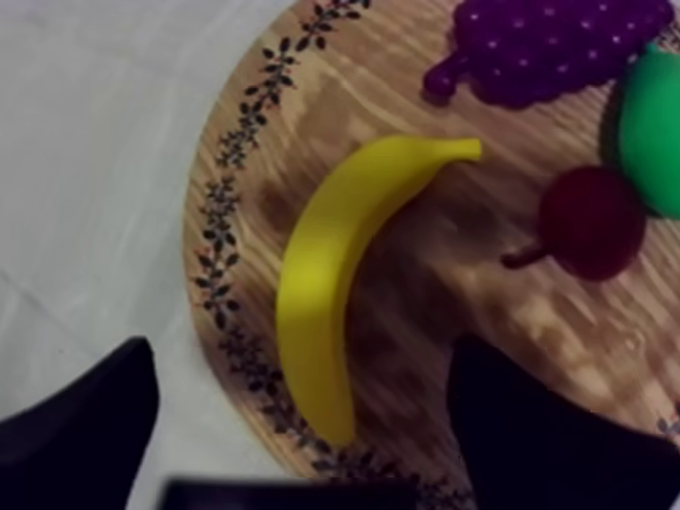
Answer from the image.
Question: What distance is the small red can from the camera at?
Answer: The camera can't see the small red can from here.

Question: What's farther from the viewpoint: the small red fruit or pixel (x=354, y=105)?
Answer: pixel (x=354, y=105)

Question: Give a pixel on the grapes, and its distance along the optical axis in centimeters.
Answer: (x=550, y=44), 19 cm

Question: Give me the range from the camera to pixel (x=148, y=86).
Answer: 29 cm

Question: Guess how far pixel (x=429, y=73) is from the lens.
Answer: 22 cm

